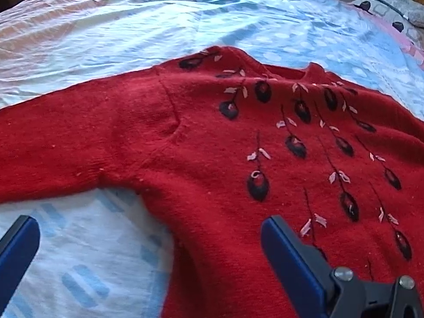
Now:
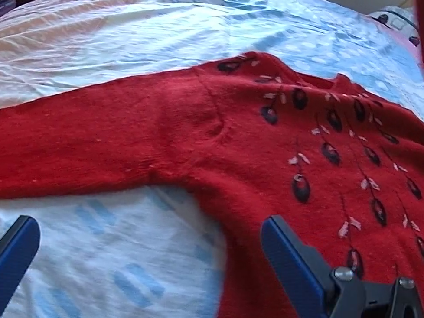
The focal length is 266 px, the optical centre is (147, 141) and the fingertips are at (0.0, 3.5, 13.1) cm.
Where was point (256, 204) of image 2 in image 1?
[202, 204]
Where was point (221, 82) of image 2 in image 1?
[180, 80]
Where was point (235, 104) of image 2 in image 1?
[193, 101]
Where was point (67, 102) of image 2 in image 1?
[29, 110]
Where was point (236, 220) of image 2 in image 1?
[177, 222]
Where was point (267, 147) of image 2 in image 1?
[222, 144]
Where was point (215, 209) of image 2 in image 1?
[159, 211]
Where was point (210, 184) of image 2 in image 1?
[153, 185]
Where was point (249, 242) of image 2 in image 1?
[189, 244]
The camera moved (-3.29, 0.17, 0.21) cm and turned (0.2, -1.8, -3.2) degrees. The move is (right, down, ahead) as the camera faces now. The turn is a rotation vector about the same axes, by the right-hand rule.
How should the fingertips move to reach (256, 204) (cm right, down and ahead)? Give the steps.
In image 1: (202, 204)
Lens distortion: too large to triangulate
Estimated depth ~ 15.8 cm
Right of the camera ~ 7.1 cm
Down from the camera ~ 4.0 cm
From the fingertips = (right, down, depth) - fingertips = (7.1, 4.0, 15.8) - (0.0, 3.5, 13.1) = (7.1, 0.5, 2.7) cm
Would the fingertips close on that exact spot? no
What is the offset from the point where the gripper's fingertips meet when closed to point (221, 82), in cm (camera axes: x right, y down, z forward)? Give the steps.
In image 1: (180, 80)
Lens distortion: too large to triangulate
Estimated depth ~ 27.9 cm
Right of the camera ~ 8.1 cm
Down from the camera ~ -6.4 cm
From the fingertips = (right, down, depth) - fingertips = (8.1, -6.4, 27.9) - (0.0, 3.5, 13.1) = (8.1, -9.9, 14.8) cm
Would the fingertips close on that exact spot? no
